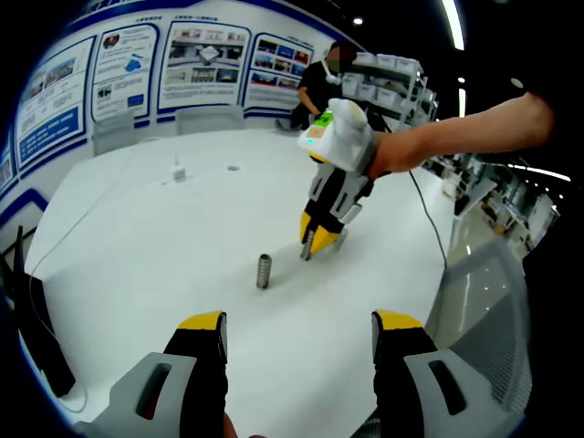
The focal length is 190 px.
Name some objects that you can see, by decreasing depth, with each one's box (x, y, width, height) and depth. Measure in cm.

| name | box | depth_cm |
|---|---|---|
| white storage bin | [412, 110, 16, 16] | 250.7 |
| white storage bin | [341, 73, 23, 25] | 216.9 |
| white storage bin | [358, 84, 19, 18] | 211.4 |
| metal shelving rack | [347, 61, 91, 69] | 201.7 |
| white storage bin | [375, 89, 27, 21] | 194.9 |
| small white device | [321, 60, 20, 26] | 121.3 |
| white chair | [176, 106, 68, 29] | 85.4 |
| small white device | [172, 154, 14, 29] | 40.1 |

